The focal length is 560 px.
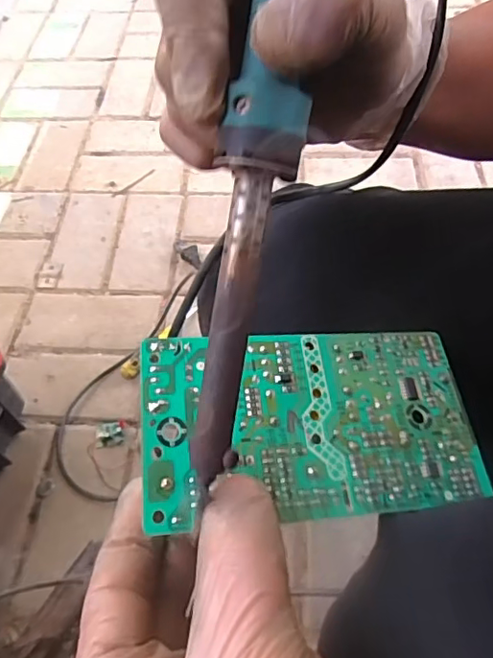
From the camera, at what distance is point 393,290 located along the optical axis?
256 mm

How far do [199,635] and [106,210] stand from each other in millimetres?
813

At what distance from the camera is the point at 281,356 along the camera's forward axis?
21.7 cm

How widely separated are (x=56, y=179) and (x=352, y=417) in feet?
2.814

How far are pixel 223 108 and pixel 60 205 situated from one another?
2.658ft

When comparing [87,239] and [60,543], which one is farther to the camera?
[87,239]

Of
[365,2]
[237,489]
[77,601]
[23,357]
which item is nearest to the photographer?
[365,2]

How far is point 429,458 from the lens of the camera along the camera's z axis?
0.688ft

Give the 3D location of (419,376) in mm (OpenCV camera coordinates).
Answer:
(69, 17, 225)

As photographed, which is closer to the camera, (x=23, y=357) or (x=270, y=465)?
(x=270, y=465)

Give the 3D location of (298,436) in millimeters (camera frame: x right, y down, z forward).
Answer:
(18, 36, 204)

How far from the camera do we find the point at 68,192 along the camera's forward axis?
35.91 inches

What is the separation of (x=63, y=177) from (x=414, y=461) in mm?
872

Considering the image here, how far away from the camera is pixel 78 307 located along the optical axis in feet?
2.619

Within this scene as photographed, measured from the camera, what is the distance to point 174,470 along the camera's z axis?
19.0 cm

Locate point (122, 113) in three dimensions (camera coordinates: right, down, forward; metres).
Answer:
(-0.236, -0.412, 1.009)

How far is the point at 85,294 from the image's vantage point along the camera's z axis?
810mm

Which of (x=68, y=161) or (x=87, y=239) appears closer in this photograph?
(x=87, y=239)

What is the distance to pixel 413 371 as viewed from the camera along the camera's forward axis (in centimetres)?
22.5

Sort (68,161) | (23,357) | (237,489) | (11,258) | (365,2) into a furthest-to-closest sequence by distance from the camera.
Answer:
(68,161)
(11,258)
(23,357)
(237,489)
(365,2)

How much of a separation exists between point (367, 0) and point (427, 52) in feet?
0.310

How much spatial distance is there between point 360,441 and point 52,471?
553 millimetres

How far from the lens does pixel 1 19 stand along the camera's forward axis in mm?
1152
